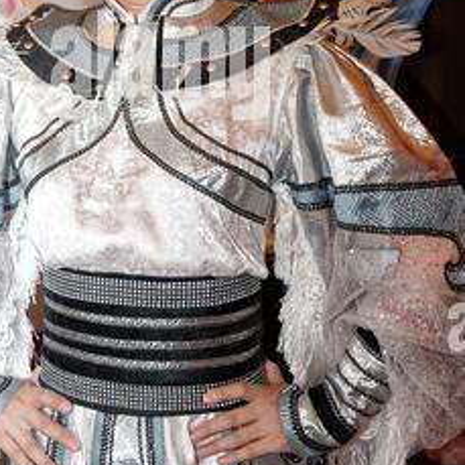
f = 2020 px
Question: From this vantage point, how far off is the feather-like shoulder decoration at column 374, row 25? Reply in plain English.
Answer: Approximately 2.45 m.

Question: Calculate the distance from the feather-like shoulder decoration at column 374, row 25 to the black beaded belt band at column 149, row 340. Reply in plain English.
Answer: Estimated: 0.47 m.

Question: Checking: how far is the black beaded belt band from my camera right now? Reply in plain English.
Answer: About 2.37 m.

